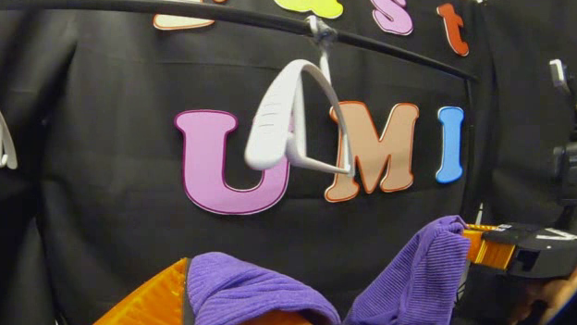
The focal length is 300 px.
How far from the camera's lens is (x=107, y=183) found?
55.3 cm

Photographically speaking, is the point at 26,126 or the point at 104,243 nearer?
the point at 26,126

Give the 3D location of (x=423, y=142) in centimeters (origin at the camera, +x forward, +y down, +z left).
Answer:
(85.3, -5.3, -42.8)

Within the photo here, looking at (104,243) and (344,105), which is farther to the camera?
(344,105)

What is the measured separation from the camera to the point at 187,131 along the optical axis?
625mm

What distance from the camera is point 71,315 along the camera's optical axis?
0.520 metres

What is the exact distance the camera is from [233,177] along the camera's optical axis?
660 mm

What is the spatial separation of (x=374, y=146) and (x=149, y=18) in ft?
2.253

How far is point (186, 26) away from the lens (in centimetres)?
61.3

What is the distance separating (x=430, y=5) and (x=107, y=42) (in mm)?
1171

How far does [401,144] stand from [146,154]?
0.675 metres

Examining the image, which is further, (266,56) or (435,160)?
(435,160)

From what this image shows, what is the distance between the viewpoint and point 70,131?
510 millimetres

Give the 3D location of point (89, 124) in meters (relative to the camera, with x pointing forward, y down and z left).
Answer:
(0.532, -0.085, 0.430)

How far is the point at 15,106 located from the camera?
35.7cm

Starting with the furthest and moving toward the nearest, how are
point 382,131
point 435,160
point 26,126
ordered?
point 435,160 → point 382,131 → point 26,126

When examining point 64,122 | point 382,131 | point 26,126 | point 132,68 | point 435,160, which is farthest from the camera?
point 435,160

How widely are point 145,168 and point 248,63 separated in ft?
1.214

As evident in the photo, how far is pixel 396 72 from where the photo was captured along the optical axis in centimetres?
81.8

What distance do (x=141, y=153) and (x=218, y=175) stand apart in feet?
0.595

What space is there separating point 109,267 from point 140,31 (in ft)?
2.145

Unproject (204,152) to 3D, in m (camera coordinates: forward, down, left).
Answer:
(0.639, -0.024, 0.186)

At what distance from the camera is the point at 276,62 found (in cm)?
69.2
